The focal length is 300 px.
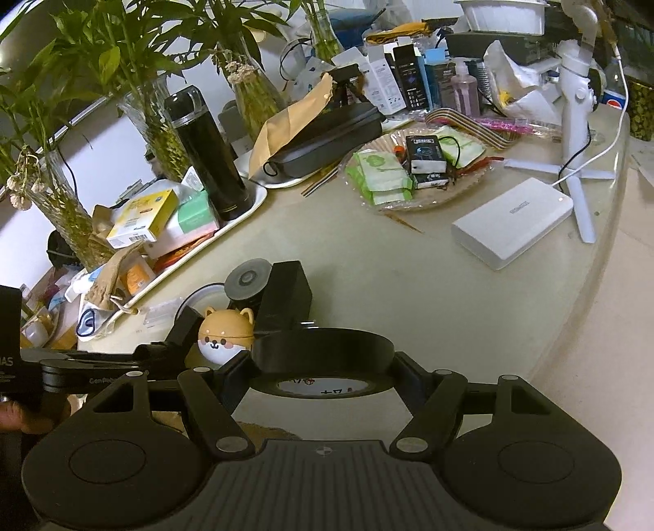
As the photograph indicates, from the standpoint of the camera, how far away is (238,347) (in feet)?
0.86

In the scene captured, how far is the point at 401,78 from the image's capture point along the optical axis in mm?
543

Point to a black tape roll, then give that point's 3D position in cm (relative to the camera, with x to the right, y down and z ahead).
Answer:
(323, 347), at (0.0, 2.2, 10.4)

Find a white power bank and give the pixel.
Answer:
(511, 220)

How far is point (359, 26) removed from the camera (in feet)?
2.84

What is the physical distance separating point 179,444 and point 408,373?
0.275 feet

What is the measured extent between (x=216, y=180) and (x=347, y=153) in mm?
219

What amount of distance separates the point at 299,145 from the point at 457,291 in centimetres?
33.7

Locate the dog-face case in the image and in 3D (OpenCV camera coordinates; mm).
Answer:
(227, 331), at (-87, 43, 266)

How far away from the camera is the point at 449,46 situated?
19.60 inches

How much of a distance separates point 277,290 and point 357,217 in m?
0.18

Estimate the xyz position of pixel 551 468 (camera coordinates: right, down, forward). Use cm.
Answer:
(4.6, 3.7, 4.0)

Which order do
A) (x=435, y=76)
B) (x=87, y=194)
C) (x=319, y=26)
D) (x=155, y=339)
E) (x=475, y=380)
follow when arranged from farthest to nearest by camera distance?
(x=87, y=194), (x=319, y=26), (x=435, y=76), (x=155, y=339), (x=475, y=380)

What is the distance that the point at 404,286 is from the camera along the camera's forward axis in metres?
0.30

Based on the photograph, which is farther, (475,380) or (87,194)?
(87,194)

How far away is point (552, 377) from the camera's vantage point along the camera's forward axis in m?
0.19

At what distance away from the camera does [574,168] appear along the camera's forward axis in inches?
11.06

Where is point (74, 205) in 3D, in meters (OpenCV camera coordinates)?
(-0.494, -0.155, 0.443)

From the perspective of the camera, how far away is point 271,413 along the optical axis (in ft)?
0.83

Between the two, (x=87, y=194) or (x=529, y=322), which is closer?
(x=529, y=322)
